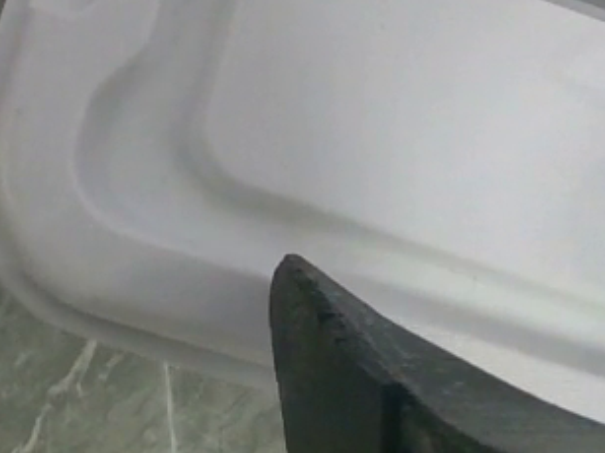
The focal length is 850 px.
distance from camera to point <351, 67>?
17.0 cm
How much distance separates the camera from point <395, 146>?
17.1 cm
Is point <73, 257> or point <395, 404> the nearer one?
point <395, 404>
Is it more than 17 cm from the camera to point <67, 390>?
yep
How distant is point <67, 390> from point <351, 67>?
17.6 cm
